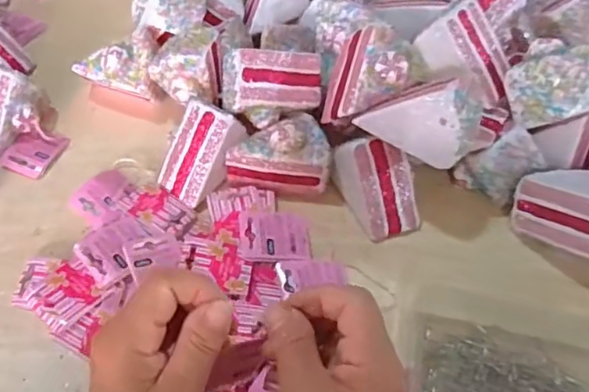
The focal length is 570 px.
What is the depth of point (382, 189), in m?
0.46
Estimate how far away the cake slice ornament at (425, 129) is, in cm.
45.9
